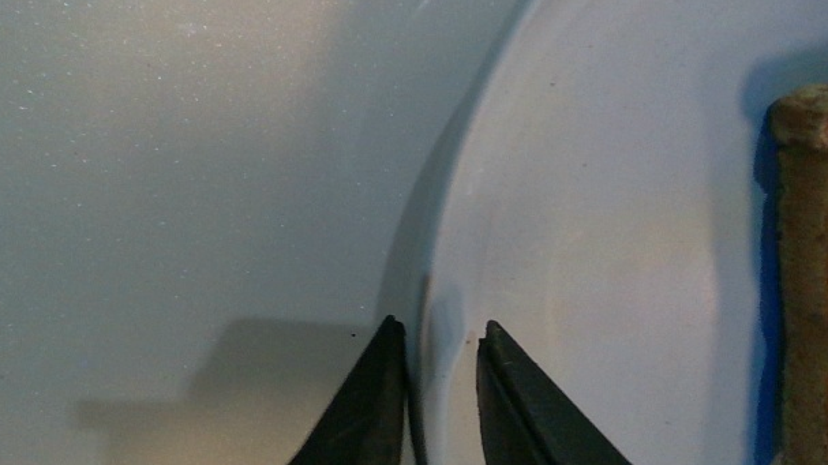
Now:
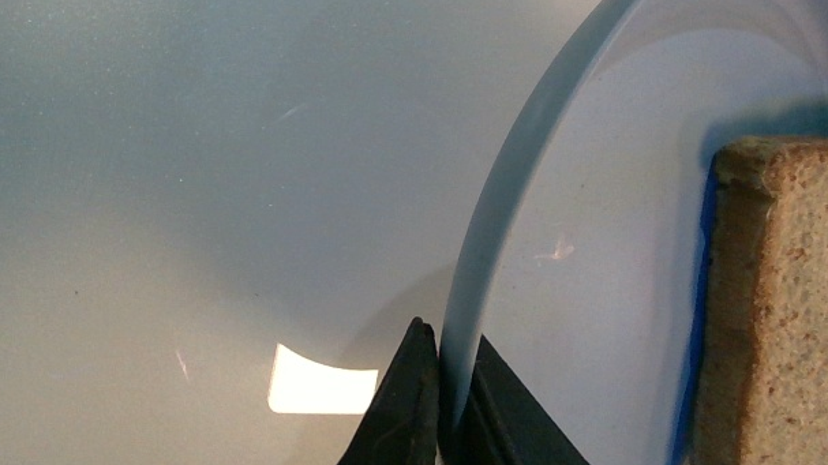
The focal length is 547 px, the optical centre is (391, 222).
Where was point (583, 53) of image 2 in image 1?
moved
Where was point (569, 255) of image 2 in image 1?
moved
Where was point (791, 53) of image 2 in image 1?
out of view
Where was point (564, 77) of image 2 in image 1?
moved
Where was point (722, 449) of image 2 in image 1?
moved
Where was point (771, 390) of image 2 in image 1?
out of view
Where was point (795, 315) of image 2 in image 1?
out of view
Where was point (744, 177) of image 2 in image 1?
moved
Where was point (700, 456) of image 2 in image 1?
moved
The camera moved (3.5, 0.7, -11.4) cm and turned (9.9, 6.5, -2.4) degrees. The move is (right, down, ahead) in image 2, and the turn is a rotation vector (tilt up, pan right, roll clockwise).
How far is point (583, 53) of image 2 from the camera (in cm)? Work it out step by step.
In image 1: it moved, so can't triangulate
Depth by eye ≈ 8.4 cm
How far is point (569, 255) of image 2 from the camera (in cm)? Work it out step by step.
In image 1: it moved, so can't triangulate
Depth by eye ≈ 12.2 cm
